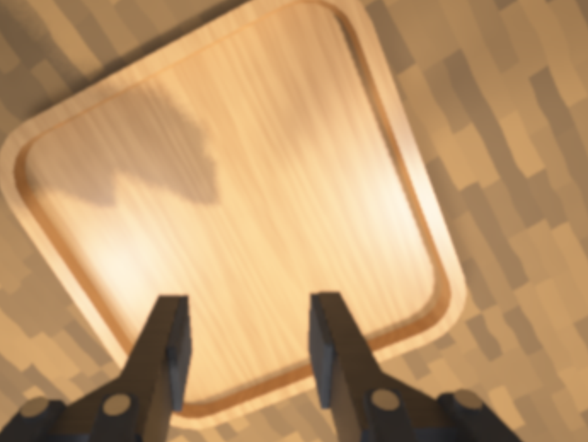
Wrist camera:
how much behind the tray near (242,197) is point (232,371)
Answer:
My estimate is 3.1 centimetres.
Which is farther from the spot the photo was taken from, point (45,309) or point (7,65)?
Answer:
Point (45,309).
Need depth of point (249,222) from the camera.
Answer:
It's 18.5 centimetres away.
